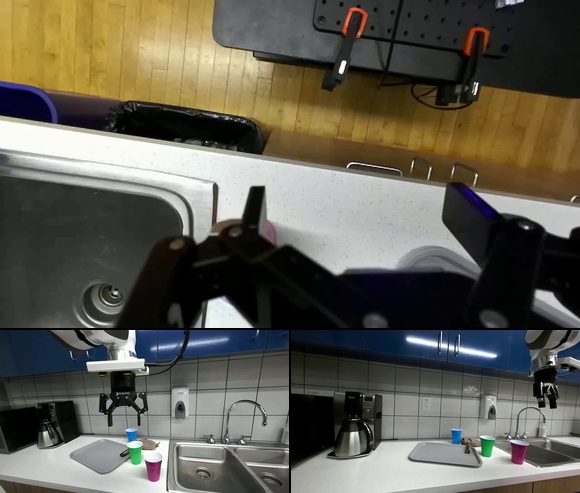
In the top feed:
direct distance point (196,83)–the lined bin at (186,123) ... 1.7 ft
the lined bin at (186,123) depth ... 2.7 ft
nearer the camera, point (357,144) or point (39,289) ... point (39,289)
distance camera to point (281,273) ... 0.3 ft
